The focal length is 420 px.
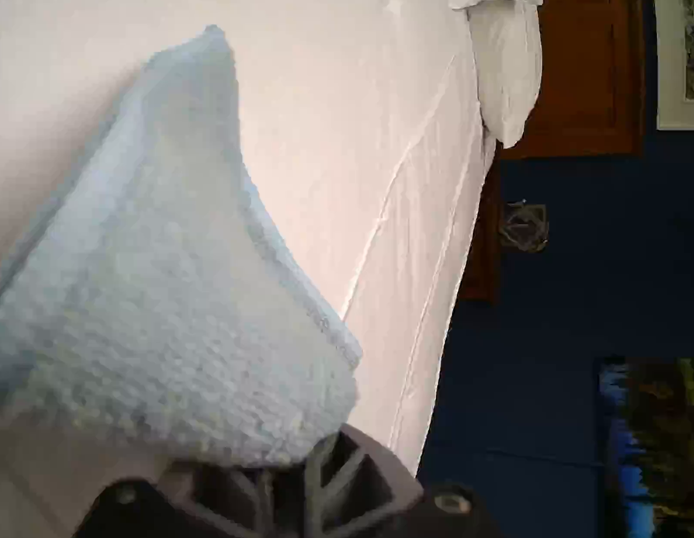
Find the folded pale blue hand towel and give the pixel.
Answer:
(157, 280)

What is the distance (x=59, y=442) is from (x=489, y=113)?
129.7 centimetres

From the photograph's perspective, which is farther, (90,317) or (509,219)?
(509,219)

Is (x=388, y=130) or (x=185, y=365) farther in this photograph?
(x=388, y=130)

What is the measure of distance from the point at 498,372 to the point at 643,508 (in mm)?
683

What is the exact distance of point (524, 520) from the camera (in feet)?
3.792

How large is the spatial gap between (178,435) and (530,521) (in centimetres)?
139.7

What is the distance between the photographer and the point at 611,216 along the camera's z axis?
1.873 metres

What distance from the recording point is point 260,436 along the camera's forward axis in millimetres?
87

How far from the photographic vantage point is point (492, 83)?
1.156 metres

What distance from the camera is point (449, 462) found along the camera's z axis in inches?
54.20

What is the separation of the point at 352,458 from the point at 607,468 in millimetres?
1487

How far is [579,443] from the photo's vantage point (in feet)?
4.318

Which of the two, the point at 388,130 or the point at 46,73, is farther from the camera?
the point at 388,130

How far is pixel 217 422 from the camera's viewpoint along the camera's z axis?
0.082 metres

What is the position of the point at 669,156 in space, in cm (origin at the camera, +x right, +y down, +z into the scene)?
(136.0, -48.1, 170.9)

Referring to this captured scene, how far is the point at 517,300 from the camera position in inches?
76.16

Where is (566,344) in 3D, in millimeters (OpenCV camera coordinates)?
(871, 288, 1673)
